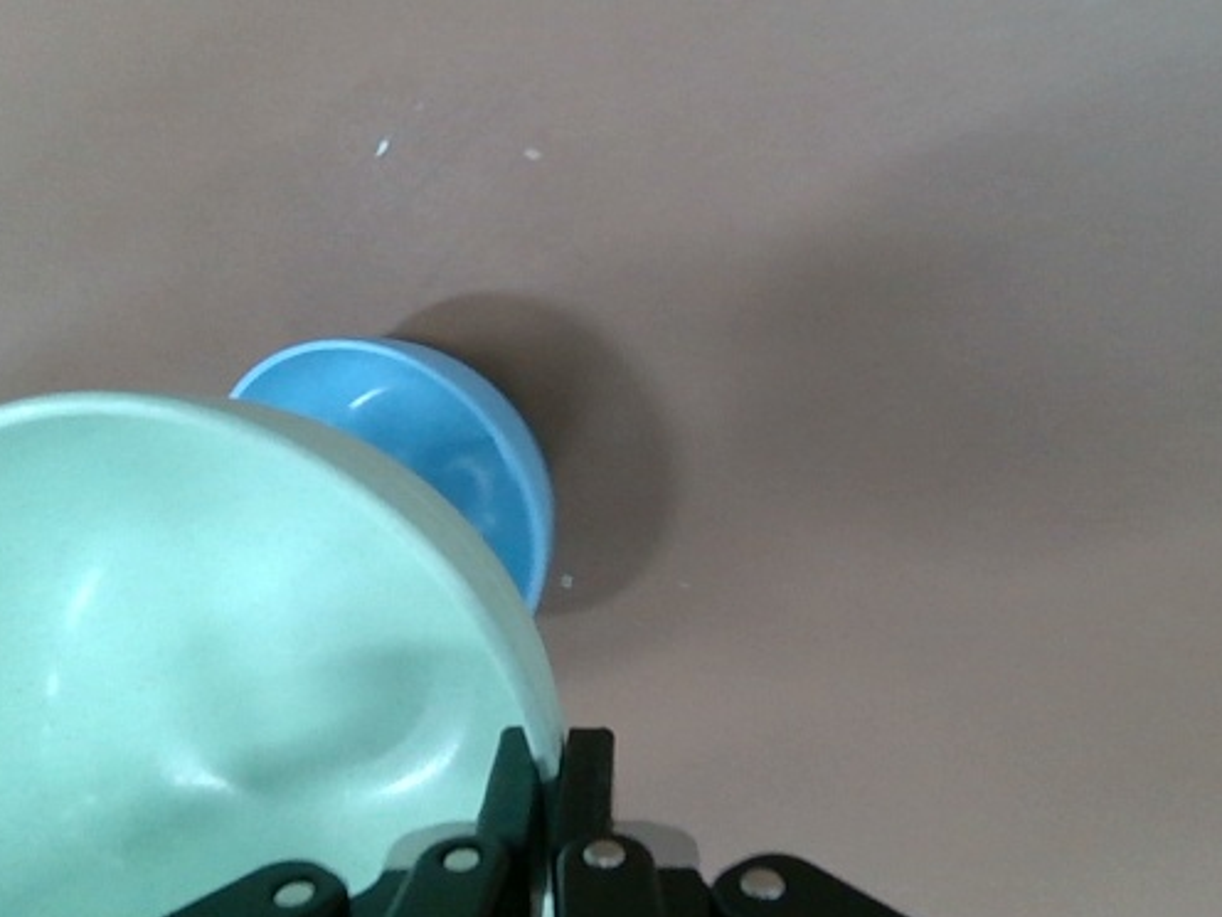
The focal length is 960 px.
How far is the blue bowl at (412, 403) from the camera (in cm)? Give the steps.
True size ~ 9.9 cm
Edges: (300, 346), (549, 522)
Size in pixels = sqrt((549 - 300)**2 + (522 - 346)**2) = 305 px
Distance = focal length * true size / size in pixels = 960 * 9.9 / 305 = 31.2 cm
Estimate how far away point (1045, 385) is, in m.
0.304
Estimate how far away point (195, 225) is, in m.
0.366
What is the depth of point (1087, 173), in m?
0.281
